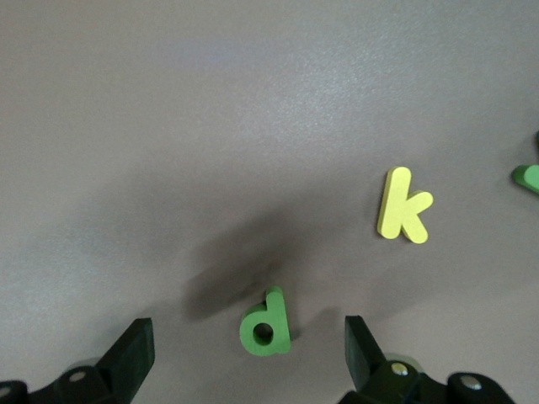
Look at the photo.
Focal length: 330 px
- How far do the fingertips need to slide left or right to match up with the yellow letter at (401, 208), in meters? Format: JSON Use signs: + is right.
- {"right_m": 0.070}
